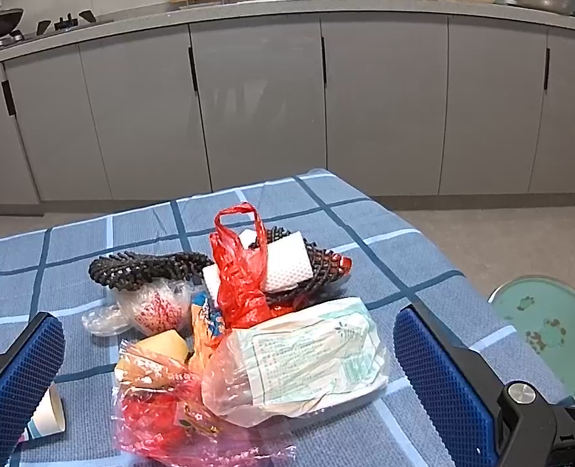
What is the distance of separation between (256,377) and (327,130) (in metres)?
1.160

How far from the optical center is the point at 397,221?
1.842 feet

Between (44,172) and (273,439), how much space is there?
5.320 feet

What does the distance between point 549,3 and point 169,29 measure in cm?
138.2

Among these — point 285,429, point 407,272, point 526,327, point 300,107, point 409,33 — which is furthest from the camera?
point 300,107

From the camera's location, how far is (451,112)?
4.177ft

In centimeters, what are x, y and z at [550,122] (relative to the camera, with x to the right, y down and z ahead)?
(101.0, -37.9, 125.4)

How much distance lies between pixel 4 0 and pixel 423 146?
7.186 feet

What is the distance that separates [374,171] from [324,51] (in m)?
0.455

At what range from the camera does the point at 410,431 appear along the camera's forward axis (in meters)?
0.292

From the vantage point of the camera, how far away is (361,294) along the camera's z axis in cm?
44.3

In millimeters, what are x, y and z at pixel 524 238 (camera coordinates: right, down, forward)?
(875, 36, 1314)

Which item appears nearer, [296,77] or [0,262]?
[0,262]

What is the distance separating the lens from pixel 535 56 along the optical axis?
1.129 metres

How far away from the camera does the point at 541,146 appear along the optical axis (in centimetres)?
130.8

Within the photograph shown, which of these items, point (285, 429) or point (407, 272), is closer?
point (285, 429)

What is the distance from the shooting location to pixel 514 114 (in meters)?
1.253

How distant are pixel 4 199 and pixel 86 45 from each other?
0.895 m

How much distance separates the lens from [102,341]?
381mm

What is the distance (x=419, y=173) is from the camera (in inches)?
55.50

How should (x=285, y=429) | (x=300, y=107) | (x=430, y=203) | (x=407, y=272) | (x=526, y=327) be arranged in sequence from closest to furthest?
(x=285, y=429) → (x=407, y=272) → (x=526, y=327) → (x=300, y=107) → (x=430, y=203)

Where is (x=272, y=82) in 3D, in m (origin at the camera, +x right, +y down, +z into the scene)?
(-0.040, -0.487, 1.254)
